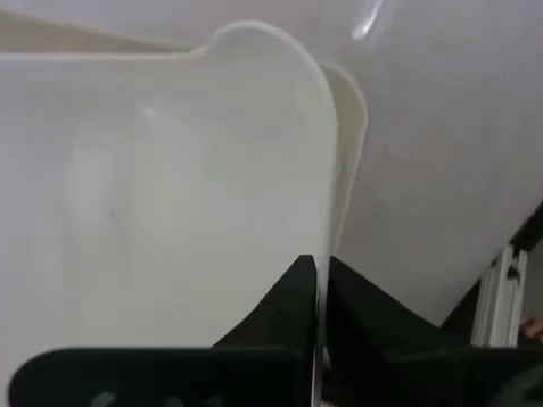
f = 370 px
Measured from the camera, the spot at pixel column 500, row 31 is 0.212 m away.
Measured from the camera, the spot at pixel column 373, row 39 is 0.222 m away.
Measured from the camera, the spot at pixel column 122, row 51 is 0.239 m away.
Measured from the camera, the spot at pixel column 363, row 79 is 0.232 m away.
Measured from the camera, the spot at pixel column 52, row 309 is 0.276 m away.
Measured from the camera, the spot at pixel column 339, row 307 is 0.079 m away.
